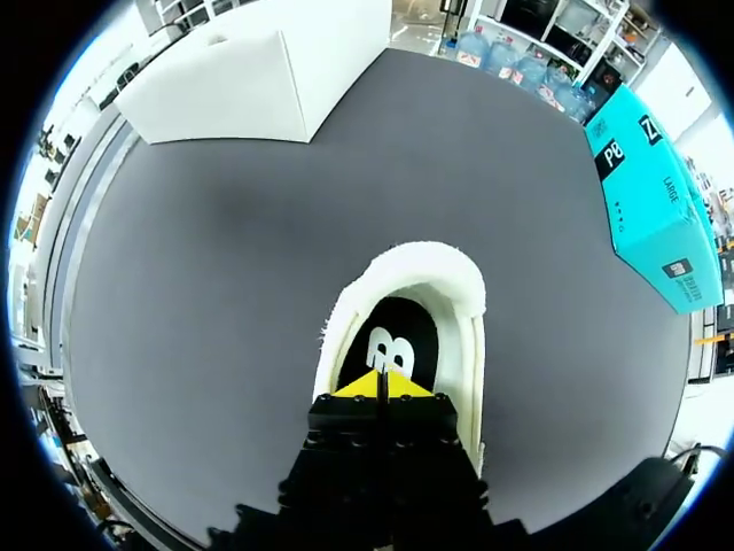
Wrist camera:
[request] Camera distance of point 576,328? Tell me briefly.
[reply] From the viewpoint of this photo, point 576,328 is 19.3cm away.
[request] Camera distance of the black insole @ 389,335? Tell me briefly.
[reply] From the viewpoint of this photo, the black insole @ 389,335 is 14.5cm away.
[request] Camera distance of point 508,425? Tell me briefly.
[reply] From the viewpoint of this photo, point 508,425 is 17.1cm away.
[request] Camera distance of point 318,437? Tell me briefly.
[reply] From the viewpoint of this photo, point 318,437 is 6.6cm away.
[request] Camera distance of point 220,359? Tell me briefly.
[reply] From the viewpoint of this photo, point 220,359 is 17.0cm away.
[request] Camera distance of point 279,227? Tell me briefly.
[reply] From the viewpoint of this photo, point 279,227 is 19.7cm away.
